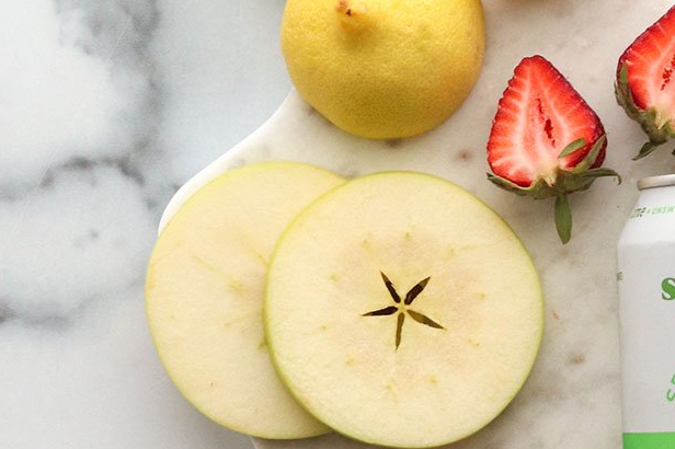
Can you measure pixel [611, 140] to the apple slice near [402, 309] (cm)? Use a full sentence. From pixel [611, 140] to the apple slice near [402, 309] it is 7.3 centimetres.
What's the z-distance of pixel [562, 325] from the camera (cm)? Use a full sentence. The camera is separated from pixel [562, 325] by 54.9 centimetres.
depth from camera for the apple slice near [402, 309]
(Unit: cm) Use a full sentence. The camera sees the apple slice near [402, 309] at a depth of 53.9 centimetres.
